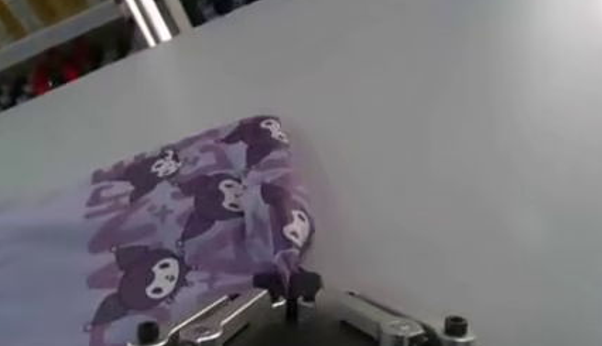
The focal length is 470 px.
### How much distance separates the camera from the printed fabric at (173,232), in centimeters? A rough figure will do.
The camera is 27 cm from the printed fabric at (173,232).

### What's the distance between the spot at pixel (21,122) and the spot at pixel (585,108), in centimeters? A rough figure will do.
I get 49 cm.

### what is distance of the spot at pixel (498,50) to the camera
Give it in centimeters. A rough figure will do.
About 32 cm.

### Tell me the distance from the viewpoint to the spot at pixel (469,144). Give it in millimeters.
The camera is 268 mm from the spot at pixel (469,144).

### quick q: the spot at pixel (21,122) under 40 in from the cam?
Yes.

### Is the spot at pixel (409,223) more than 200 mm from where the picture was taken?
Yes.

